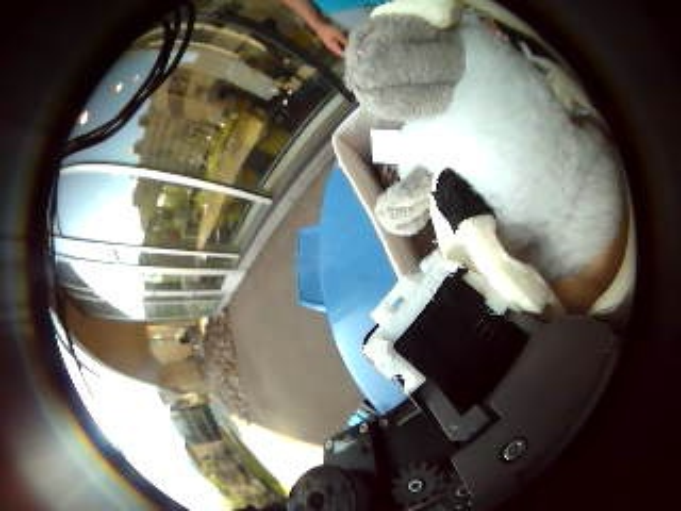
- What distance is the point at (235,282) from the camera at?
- Roughly 8.5 feet.
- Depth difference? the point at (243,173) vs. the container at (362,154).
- That's about 3.9 feet.
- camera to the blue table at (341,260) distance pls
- Approximately 1.2 feet.
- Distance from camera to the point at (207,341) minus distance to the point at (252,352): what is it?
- Around 5.7 feet deeper.
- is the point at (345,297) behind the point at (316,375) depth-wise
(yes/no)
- no
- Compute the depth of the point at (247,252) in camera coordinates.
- That's 6.9 feet.
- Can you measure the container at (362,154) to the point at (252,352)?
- Looks like 10.7 feet.
